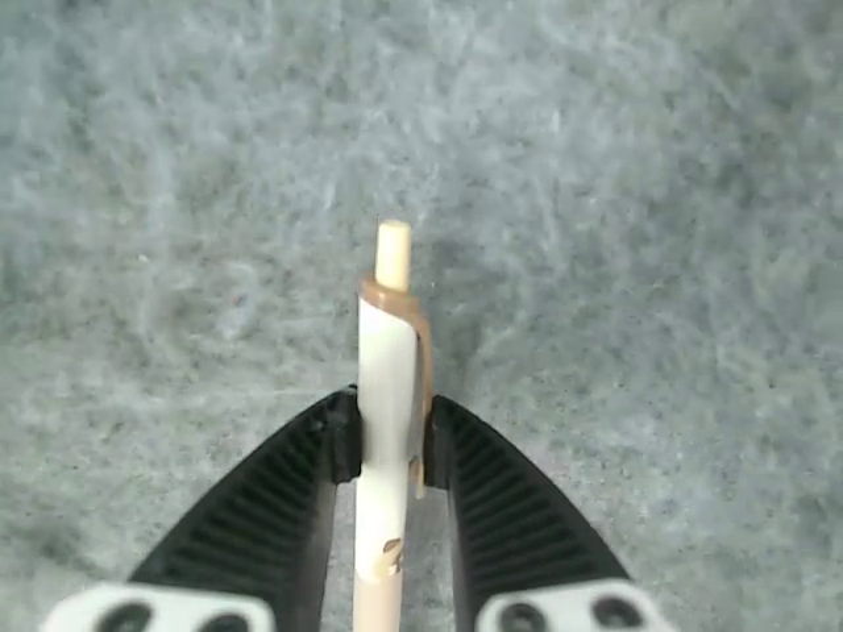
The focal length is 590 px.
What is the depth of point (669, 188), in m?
0.12
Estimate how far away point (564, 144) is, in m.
0.12
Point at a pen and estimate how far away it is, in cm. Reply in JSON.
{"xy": [390, 395], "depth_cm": 11.9}
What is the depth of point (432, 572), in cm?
15.3
